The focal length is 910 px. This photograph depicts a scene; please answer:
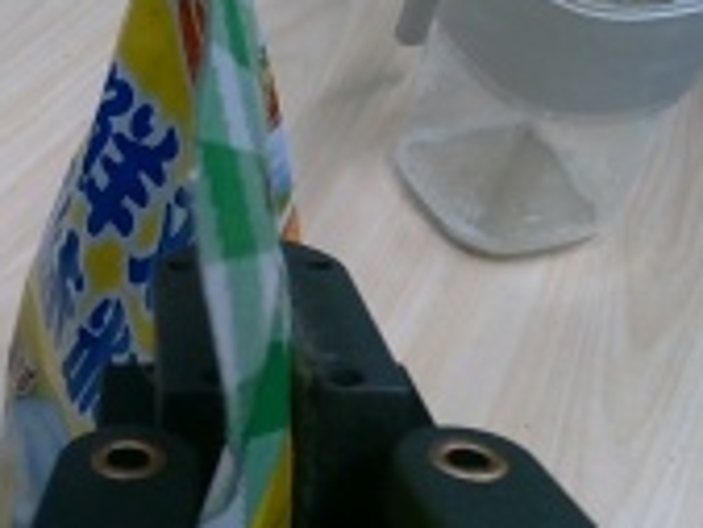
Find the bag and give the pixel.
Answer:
[185,135]

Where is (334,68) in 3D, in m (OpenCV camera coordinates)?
(-0.009, -0.086, 0.406)

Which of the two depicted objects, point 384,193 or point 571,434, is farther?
point 384,193

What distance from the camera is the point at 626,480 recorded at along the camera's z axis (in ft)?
0.951

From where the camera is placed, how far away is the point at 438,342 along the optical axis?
0.311 metres

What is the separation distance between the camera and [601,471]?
29.0 centimetres

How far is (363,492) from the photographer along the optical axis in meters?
0.080

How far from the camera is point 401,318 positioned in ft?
1.033

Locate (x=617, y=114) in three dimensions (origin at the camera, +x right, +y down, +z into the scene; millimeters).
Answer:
(79, -46, 297)

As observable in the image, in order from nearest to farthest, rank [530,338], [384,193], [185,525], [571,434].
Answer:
[185,525]
[571,434]
[530,338]
[384,193]

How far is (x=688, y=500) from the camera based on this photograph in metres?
0.290

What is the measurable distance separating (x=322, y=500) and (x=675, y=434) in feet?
0.821

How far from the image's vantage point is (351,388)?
0.261 ft

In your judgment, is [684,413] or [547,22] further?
[684,413]

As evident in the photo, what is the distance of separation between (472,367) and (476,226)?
0.184 ft

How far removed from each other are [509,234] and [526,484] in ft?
0.886

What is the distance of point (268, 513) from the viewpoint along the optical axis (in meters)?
0.078

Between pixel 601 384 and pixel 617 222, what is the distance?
3.25 inches
